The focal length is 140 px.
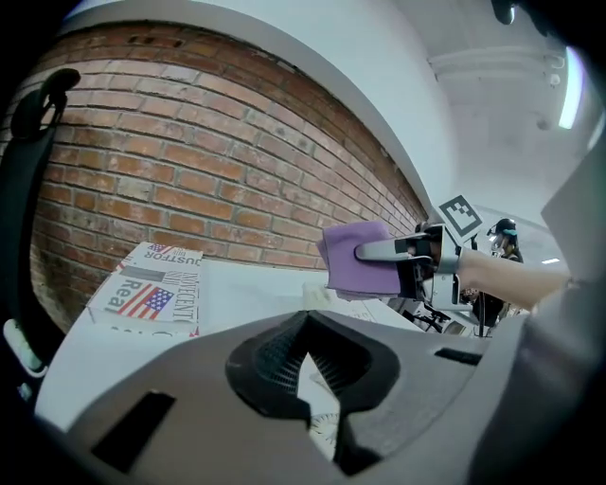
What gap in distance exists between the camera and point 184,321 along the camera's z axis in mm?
147

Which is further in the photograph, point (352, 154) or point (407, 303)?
point (407, 303)

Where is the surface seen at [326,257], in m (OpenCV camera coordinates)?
(0.036, 0.025, 0.229)

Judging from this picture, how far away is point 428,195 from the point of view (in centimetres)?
82.2

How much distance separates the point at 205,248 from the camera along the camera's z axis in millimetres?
386

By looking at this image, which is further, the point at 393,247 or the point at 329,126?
the point at 329,126

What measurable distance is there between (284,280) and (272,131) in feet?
1.570

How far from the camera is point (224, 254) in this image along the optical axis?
0.422 m

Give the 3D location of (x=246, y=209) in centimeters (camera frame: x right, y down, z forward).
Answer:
(-17.7, -9.8, 41.8)

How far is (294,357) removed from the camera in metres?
0.078

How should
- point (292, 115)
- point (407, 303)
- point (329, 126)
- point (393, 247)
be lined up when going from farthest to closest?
1. point (407, 303)
2. point (329, 126)
3. point (292, 115)
4. point (393, 247)

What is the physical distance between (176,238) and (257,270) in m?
0.266

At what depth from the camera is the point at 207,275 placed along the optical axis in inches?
12.75

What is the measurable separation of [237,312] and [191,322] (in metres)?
0.106

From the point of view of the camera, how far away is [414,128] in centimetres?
52.1

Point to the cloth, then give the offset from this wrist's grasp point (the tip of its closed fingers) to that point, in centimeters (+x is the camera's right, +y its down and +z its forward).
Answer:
(352, 274), offset (6.7, -0.2, 10.4)

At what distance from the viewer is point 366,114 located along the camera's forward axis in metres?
0.419

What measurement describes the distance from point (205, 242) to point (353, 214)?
618 millimetres
